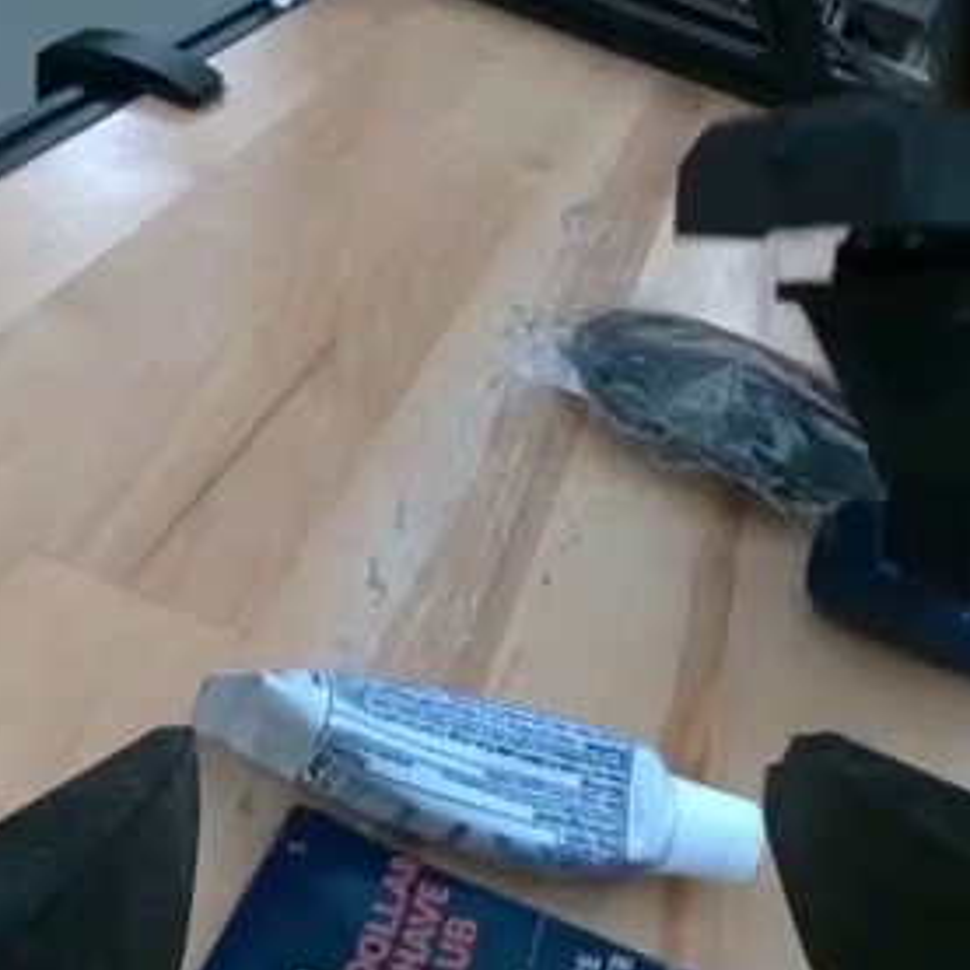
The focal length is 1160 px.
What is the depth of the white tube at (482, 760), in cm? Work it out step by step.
True size ≈ 2.4 cm
Endpoints: (461, 848), (496, 705)
Size in pixels = √((496 − 461)² + (848 − 705)²) = 147 px
Distance from the camera = focal length × true size ÷ size in pixels = 1160 × 2.4 ÷ 147 = 18.9 cm
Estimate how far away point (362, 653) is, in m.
0.223
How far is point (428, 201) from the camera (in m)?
0.373
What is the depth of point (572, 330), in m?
0.333
